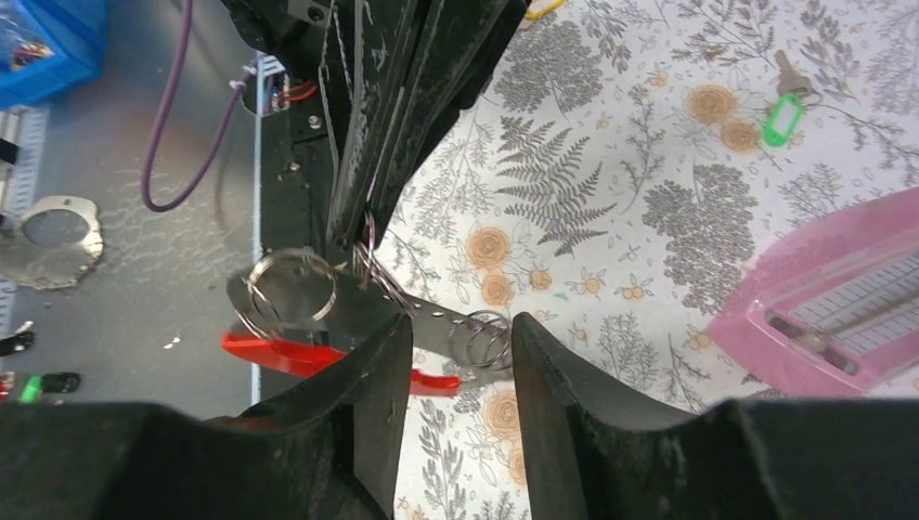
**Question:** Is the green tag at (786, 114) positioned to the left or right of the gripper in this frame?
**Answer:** It's right for the green tag at (786, 114).

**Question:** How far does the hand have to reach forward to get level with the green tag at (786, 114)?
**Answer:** About 0.274 metres along the axis.

